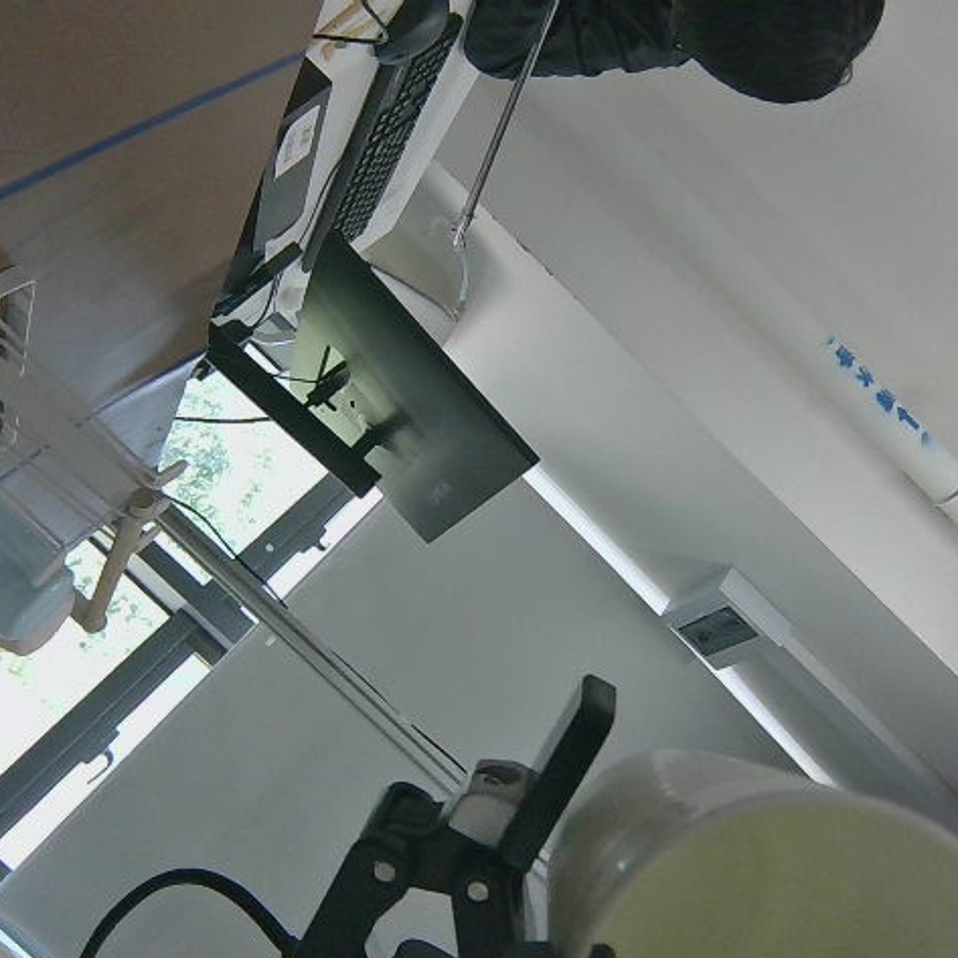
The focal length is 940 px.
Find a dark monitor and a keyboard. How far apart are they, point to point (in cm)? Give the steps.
Dark monitor: at (391, 393), depth ~ 108.3 cm
Keyboard: at (400, 90), depth ~ 116.3 cm
Offset in the image plane ~ 38.3 cm
Depth offset = 116.3 - 108.3 = 8.0 cm
Distance = sqrt(offset in the image plane**2 + depth offset**2) = sqrt(38.3**2 + 8.0**2) = 39.1 cm
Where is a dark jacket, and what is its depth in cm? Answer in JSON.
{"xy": [598, 35], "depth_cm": 125.2}
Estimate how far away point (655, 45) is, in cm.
125.4
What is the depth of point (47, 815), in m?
2.311
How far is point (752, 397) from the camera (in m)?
2.424
